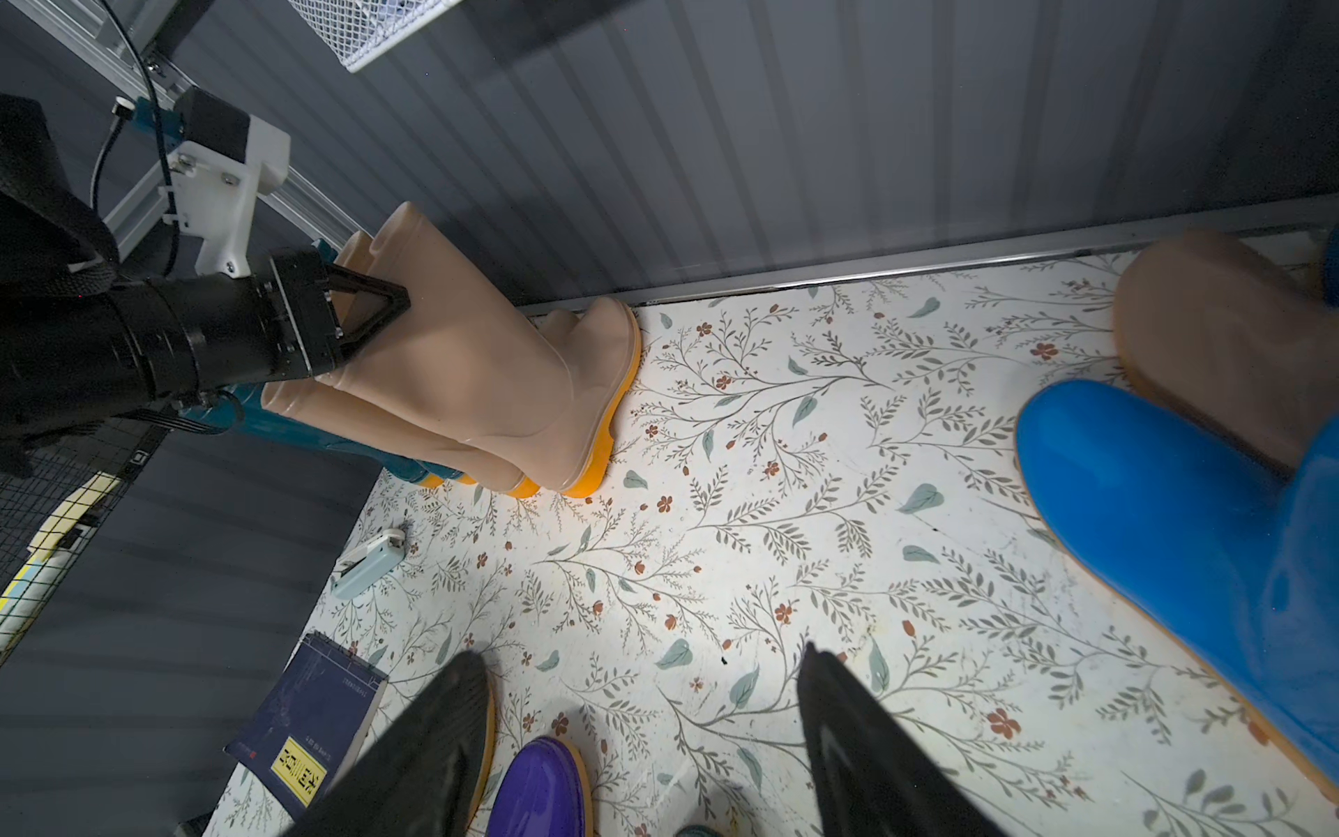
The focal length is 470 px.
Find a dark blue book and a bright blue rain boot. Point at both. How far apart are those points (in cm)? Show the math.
Dark blue book: at (300, 742), depth ≈ 52.7 cm
Bright blue rain boot: at (541, 803), depth ≈ 34.6 cm
Offset in the image plane ≈ 32.1 cm
Depth offset = 52.7 − 34.6 = 18.1 cm
Distance = √(offset in the image plane² + depth offset²) = √(32.1² + 18.1²) = 36.9 cm
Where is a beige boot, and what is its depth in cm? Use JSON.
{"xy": [457, 367], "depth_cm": 35.5}
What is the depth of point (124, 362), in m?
0.212
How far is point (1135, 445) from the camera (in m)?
0.267
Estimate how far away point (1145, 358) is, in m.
0.309
